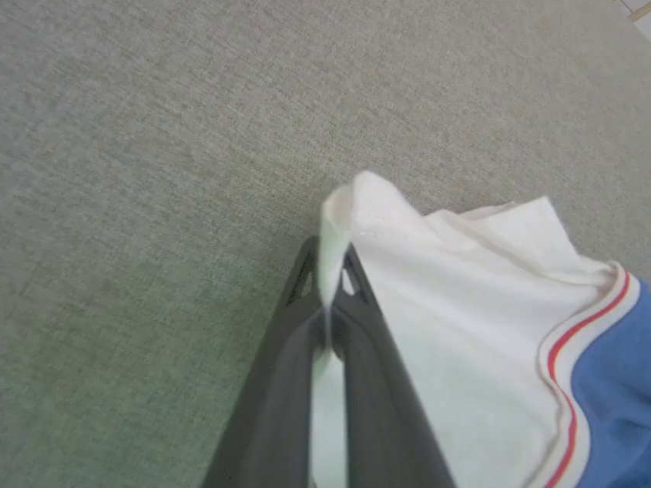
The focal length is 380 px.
**Question:** What's the distance to the spot at pixel (112, 269) from the camera position? [m]
**Answer:** 0.099 m

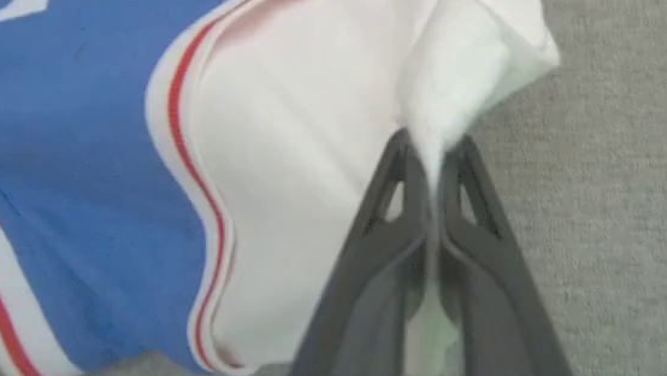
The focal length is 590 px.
**Question:** What's the distance to the spot at pixel (513, 192) from the camera position? [m]
**Answer:** 0.193 m

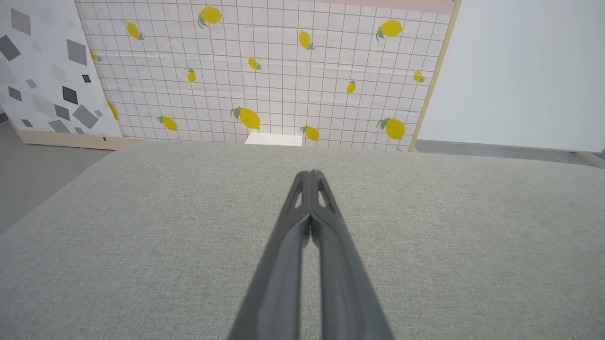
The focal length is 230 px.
**Question:** What's the distance to the spot at pixel (166, 21) from the camera position? [m]
**Answer:** 0.750 m

